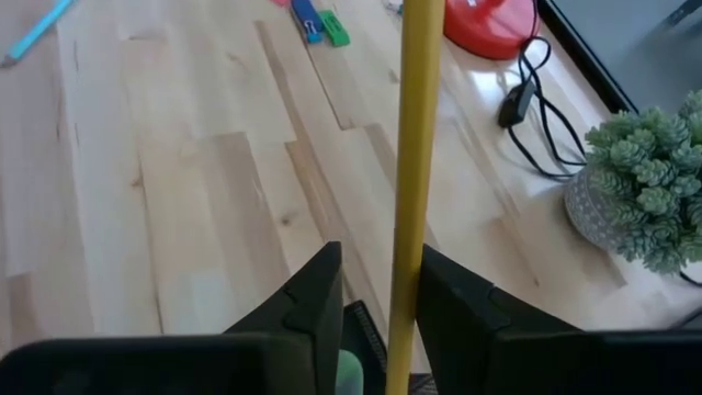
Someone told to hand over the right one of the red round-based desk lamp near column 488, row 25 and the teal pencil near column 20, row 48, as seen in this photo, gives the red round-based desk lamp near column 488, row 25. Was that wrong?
No.
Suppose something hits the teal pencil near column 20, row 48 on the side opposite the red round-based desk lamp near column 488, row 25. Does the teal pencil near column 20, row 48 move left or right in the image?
Right.
